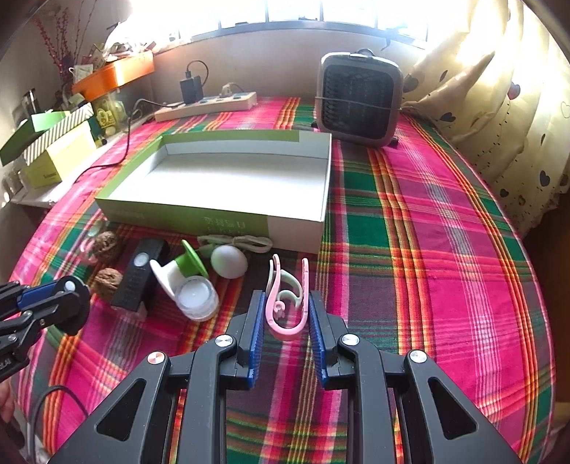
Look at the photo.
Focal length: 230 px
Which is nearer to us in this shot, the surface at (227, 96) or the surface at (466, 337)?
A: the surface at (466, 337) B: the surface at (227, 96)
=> A
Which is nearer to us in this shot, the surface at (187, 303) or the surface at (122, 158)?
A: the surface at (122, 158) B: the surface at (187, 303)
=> B
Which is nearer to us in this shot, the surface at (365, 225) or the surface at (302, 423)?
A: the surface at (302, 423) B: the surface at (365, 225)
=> A
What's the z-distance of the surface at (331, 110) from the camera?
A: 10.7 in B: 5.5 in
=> A
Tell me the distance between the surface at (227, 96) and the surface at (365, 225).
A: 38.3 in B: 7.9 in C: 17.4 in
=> C
